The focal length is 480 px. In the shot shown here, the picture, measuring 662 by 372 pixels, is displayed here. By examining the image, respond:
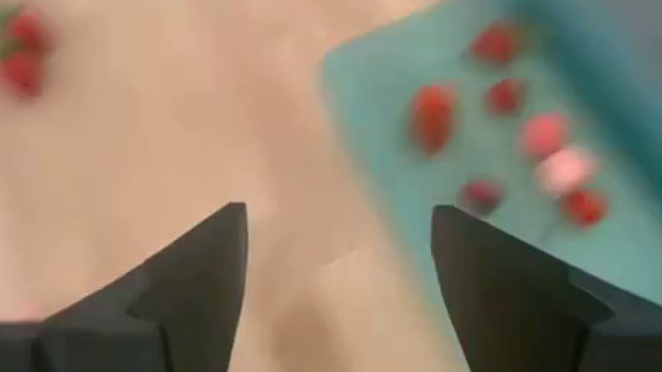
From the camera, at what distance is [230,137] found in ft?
1.187

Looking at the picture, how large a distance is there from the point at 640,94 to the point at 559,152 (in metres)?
0.061

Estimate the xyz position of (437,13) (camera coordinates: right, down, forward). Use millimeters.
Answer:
(73, -119, 327)

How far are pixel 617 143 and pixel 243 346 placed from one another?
0.980ft

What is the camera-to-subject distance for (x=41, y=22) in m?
0.390

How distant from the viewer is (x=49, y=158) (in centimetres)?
35.5

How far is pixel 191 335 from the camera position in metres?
0.065

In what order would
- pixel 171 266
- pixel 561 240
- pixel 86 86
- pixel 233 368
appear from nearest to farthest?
1. pixel 171 266
2. pixel 233 368
3. pixel 561 240
4. pixel 86 86

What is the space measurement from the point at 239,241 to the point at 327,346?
25.0 centimetres

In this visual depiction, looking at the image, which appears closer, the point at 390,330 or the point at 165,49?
the point at 390,330

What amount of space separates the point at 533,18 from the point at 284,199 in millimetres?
233

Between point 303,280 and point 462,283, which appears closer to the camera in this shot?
point 462,283

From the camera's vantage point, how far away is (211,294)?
0.238 feet

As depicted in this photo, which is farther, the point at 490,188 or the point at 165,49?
the point at 165,49

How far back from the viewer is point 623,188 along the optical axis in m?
0.350

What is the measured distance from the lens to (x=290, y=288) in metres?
0.330

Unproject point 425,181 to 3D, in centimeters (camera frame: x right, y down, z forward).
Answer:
(6.8, -0.4, 35.3)

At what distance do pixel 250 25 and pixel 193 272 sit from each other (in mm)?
357

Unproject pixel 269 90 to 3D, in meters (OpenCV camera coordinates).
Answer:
(-0.049, -0.076, 0.374)

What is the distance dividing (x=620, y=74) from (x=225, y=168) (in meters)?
0.280

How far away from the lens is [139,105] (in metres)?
0.369

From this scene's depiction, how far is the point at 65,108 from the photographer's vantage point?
1.205ft

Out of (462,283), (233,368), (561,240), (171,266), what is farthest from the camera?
(561,240)
